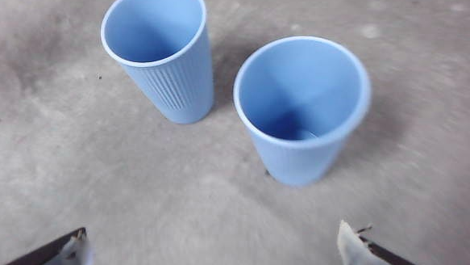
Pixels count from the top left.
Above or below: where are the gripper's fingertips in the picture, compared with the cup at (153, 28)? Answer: below
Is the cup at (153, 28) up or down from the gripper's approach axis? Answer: up
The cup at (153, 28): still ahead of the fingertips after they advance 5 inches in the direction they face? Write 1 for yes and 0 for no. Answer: 1
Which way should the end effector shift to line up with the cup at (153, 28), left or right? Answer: left
